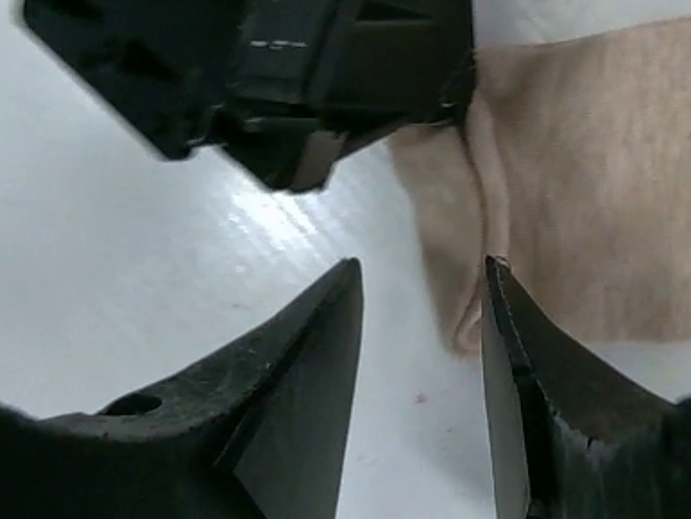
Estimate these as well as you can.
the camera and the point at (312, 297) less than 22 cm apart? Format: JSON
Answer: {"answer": true}
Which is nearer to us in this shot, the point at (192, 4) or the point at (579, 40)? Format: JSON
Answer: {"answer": "point at (192, 4)"}
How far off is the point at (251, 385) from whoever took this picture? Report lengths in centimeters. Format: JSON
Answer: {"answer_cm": 8.7}
